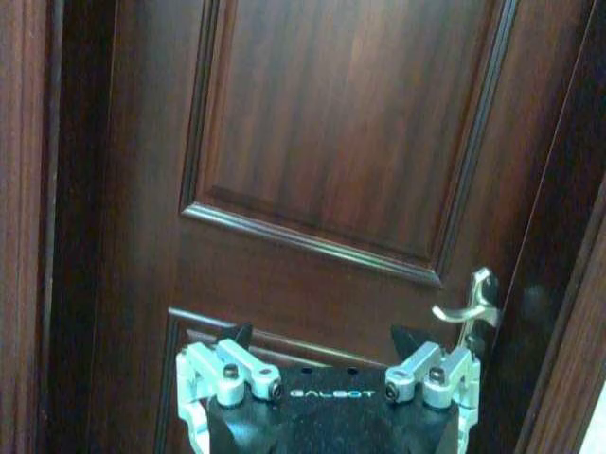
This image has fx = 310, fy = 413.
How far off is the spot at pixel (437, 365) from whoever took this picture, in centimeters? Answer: 14.9 cm, roughly.
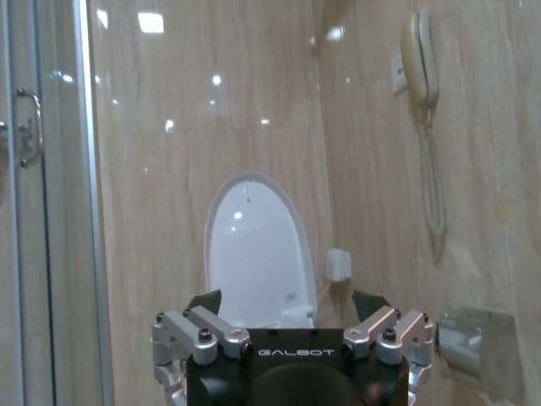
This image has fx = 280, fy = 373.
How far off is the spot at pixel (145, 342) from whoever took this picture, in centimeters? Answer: 106.7 cm, roughly.
